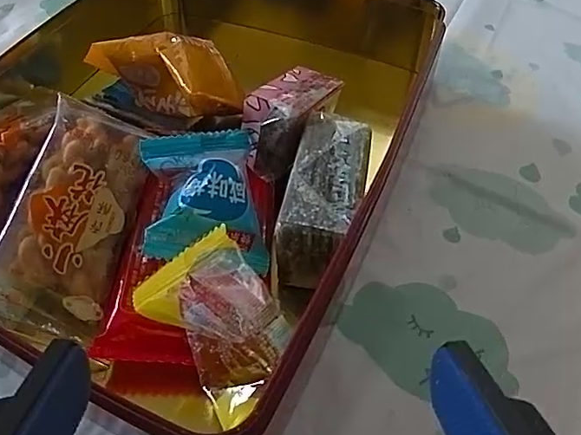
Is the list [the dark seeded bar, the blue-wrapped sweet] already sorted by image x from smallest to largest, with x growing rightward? No
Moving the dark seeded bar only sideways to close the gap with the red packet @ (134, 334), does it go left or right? Left
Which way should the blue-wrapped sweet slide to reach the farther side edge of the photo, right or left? Right
